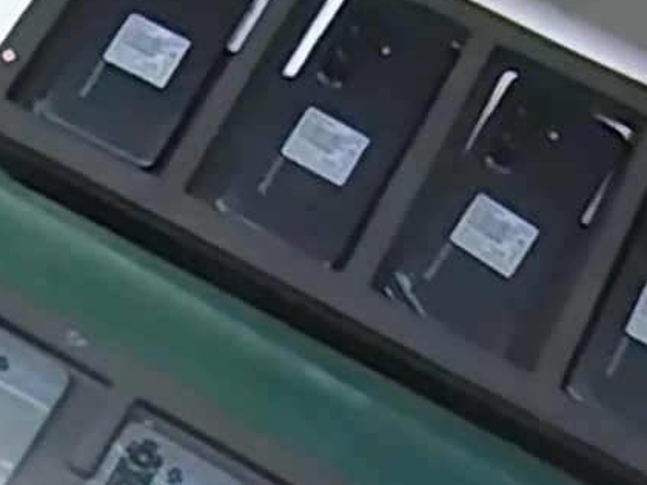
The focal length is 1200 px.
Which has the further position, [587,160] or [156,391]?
[587,160]

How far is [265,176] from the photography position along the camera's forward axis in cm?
69.7

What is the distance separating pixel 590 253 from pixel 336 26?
0.202 meters

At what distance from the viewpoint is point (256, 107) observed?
2.339ft

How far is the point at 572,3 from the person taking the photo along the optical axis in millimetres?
915

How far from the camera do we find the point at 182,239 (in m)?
0.675

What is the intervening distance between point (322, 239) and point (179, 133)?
10.4cm

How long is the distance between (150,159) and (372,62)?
0.493 ft

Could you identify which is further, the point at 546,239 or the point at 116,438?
the point at 546,239

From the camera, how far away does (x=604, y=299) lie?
70.2cm

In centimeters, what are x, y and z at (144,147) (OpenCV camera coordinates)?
(-10.4, -5.6, 69.1)

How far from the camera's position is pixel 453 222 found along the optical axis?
70.2 centimetres

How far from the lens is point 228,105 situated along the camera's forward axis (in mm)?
709

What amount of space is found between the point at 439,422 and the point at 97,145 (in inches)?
10.63

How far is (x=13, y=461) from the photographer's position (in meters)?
0.638

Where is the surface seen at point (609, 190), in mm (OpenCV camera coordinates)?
(168, -31, 730)

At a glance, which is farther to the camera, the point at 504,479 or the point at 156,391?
the point at 504,479

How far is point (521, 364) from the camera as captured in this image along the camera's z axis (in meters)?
0.675

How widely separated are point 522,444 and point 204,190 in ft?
0.832

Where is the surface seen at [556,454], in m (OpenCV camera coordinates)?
(0.142, 0.130, 0.746)

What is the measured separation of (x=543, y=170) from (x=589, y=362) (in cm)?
12.0
